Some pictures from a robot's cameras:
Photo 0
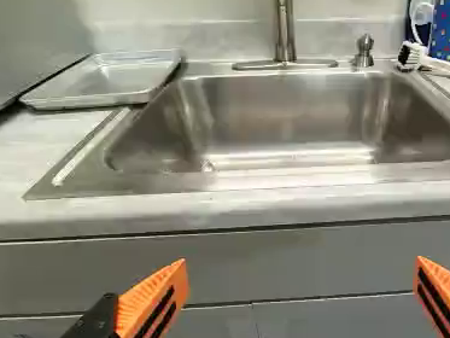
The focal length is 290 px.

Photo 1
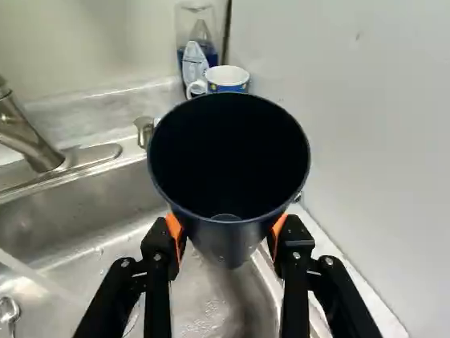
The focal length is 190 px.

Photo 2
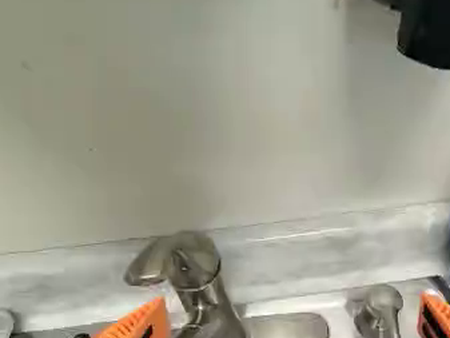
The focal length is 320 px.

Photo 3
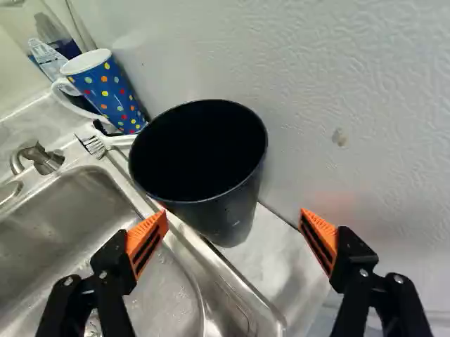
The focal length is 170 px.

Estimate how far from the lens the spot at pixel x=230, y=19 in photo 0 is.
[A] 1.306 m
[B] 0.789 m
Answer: [B] 0.789 m
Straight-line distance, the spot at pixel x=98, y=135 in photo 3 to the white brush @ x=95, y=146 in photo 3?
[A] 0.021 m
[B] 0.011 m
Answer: [A] 0.021 m
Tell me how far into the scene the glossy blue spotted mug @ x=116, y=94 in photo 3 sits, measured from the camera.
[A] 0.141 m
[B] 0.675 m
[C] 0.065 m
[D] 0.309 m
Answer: [D] 0.309 m
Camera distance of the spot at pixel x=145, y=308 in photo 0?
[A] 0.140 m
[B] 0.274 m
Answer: [A] 0.140 m
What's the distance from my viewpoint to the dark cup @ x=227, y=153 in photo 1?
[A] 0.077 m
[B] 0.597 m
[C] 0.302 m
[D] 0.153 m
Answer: [D] 0.153 m
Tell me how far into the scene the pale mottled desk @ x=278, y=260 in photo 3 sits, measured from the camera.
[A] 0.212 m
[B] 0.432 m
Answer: [A] 0.212 m
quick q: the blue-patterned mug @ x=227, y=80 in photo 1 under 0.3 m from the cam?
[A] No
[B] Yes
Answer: [A] No
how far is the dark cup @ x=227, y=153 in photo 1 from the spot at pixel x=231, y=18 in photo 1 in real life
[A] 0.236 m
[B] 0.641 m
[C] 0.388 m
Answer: [C] 0.388 m
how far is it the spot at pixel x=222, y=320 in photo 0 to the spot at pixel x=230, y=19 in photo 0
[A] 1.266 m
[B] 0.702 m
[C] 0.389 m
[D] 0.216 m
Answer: [B] 0.702 m
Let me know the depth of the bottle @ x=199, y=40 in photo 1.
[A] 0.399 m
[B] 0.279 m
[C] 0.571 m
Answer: [A] 0.399 m
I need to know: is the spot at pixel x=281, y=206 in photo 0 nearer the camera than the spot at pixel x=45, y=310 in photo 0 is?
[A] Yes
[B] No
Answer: [A] Yes
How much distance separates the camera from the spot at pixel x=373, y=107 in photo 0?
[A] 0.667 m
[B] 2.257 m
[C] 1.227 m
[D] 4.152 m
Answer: [A] 0.667 m
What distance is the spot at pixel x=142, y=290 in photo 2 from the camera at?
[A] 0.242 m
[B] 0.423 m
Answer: [B] 0.423 m
